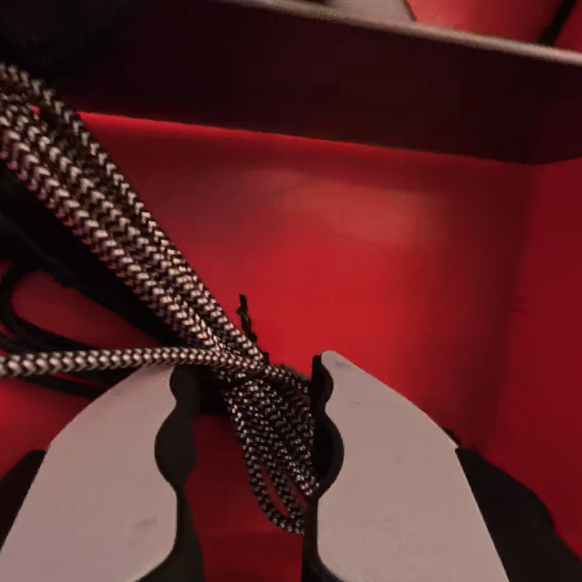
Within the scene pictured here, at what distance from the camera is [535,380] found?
0.587 feet

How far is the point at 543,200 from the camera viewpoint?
0.611 ft

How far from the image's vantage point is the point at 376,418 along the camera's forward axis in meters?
0.10

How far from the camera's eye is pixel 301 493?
0.411 ft

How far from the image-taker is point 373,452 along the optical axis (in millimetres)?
89

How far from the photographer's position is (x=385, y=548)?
0.07 meters

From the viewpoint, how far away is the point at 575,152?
6.56 inches

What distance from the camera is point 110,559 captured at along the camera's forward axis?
65 millimetres

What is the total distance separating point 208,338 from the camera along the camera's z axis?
0.12 meters
